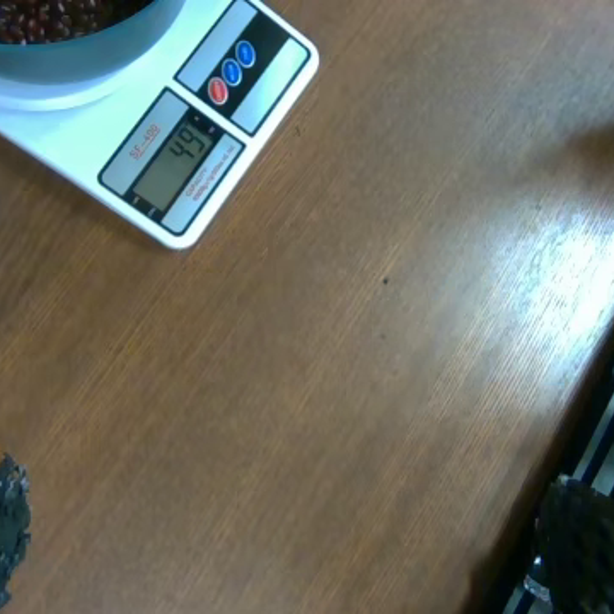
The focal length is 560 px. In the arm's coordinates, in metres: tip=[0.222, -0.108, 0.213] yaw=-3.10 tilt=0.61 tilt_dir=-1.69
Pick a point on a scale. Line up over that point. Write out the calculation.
Scale: pixel (193, 145)
Going straight down, the gripper lands at: (245, 421)
Offset right in the picture ≈ -0.034 m
Offset up in the picture ≈ 0.156 m
Picture right, in the arm's axes = (cos(yaw), sin(yaw)) = (cos(-3.10), sin(-3.10)) = (-0.999, -0.042)
Picture up, in the arm's axes = (-sin(yaw), cos(yaw)) = (0.042, -0.999)
Move = offset right × picture right + offset up × picture up = -0.034 × (-0.999, -0.042) + 0.156 × (0.042, -0.999) = (0.041, -0.154) m
New position = tip + move = (0.222, -0.108) + (0.041, -0.154) = (0.263, -0.262) m
Distance to move = √(0.041² + (-0.154)²) = 0.159 m
Lined up already (within 0.02 m)? 0.159 ≥ 0.02, so no
